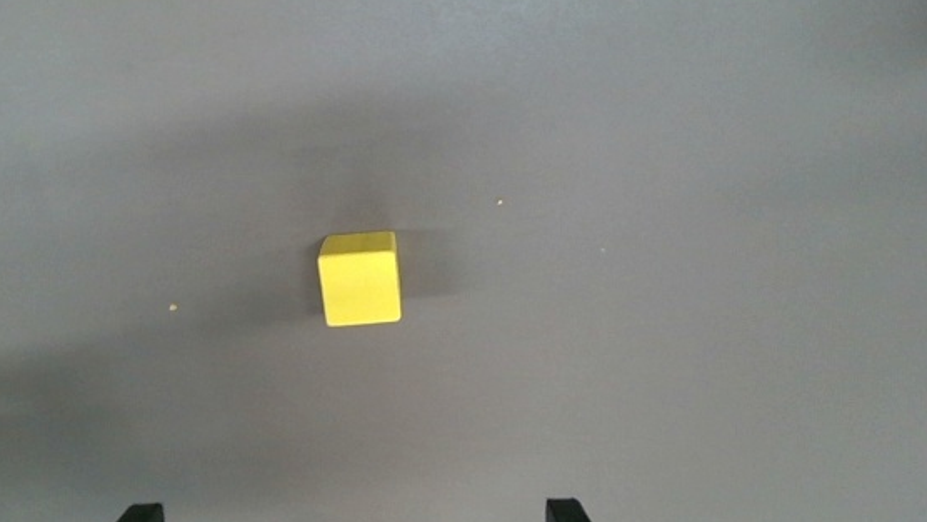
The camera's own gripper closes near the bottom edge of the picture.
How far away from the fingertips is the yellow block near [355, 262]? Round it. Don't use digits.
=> ten inches
